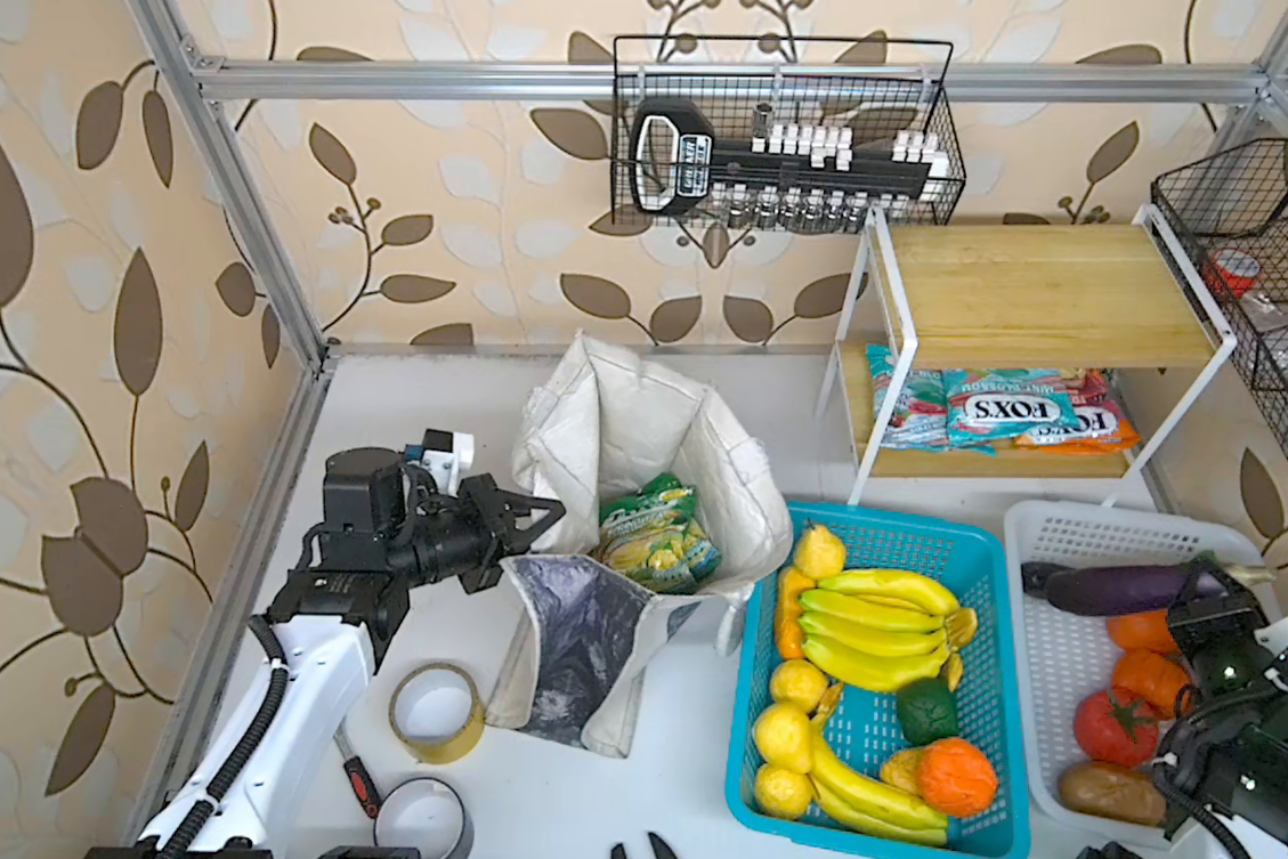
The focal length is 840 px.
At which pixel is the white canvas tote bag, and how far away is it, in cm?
(675, 513), 91.6 cm
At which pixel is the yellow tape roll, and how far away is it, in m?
(458, 750), 0.868 m
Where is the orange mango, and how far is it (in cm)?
(792, 581), 93.6 cm
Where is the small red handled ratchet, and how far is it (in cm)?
(364, 787), 83.7 cm
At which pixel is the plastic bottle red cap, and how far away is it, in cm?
(1280, 315), 83.5 cm
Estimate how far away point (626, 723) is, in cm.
88.5
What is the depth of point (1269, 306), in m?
0.83
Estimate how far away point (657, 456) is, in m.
0.96
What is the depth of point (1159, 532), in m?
0.93
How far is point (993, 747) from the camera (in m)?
0.79
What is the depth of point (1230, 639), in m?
0.69
